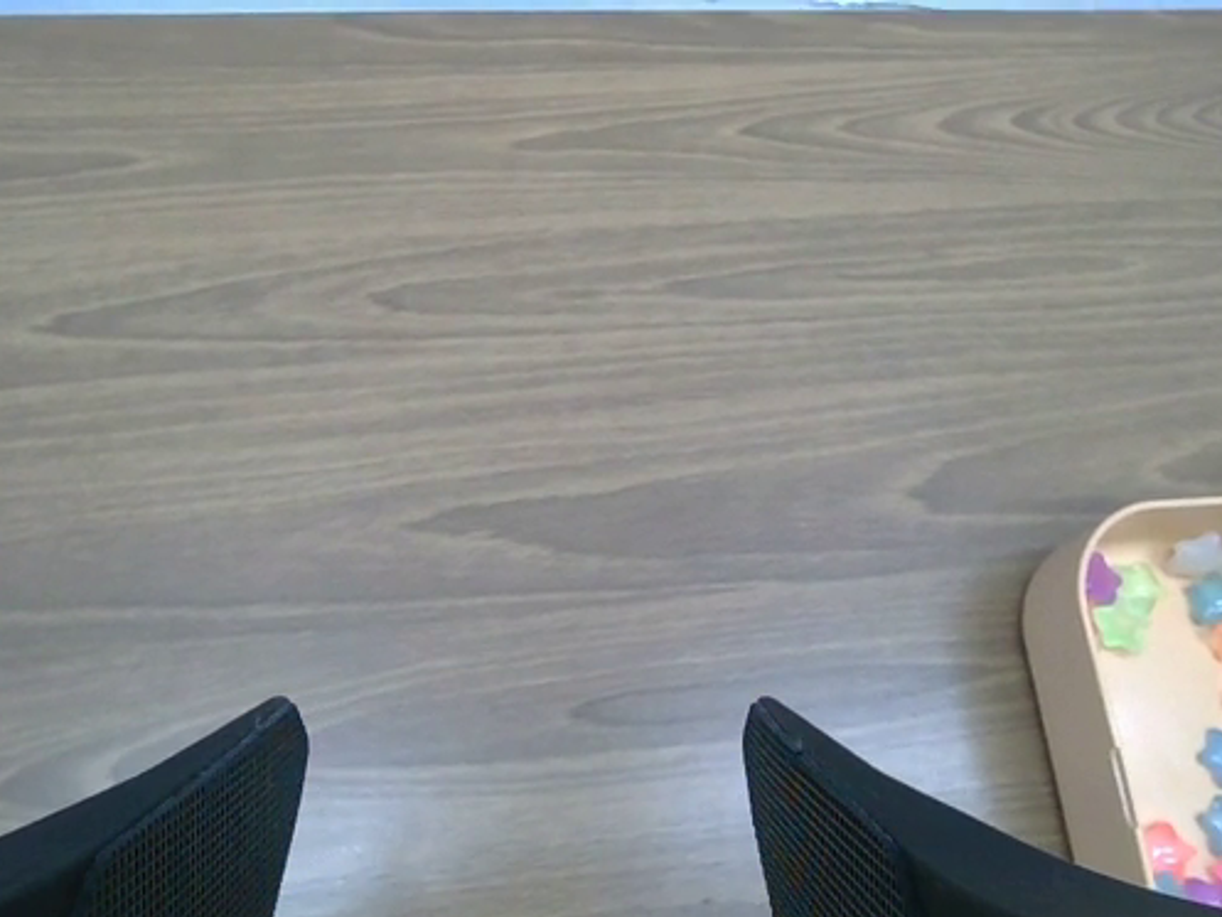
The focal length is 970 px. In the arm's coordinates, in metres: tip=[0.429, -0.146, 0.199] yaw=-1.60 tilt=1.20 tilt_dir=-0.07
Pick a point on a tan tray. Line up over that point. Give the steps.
Tan tray: at (1183, 694)
Spot straight below the gripper: (482, 830)
Error right in the picture ≈ 0.256 m
Error up in the picture ≈ 0.049 m
Picture right, in the arm's axes = (cos(yaw), sin(yaw)) = (cos(-1.60), sin(-1.60)) = (-0.029, -1.000)
Picture up, in the arm's axes = (-sin(yaw), cos(yaw)) = (1.000, -0.029)
Move = error right × picture right + error up × picture up = 0.256 × (-0.029, -1.000) + 0.049 × (1.000, -0.029) = (0.042, -0.257) m
New position = tip + move = (0.429, -0.146) + (0.042, -0.257) = (0.471, -0.403) m
Distance to move = √(0.042² + (-0.257)²) = 0.260 m
Lined up before the move (within 0.02 m)? 0.260 ≥ 0.02, so no
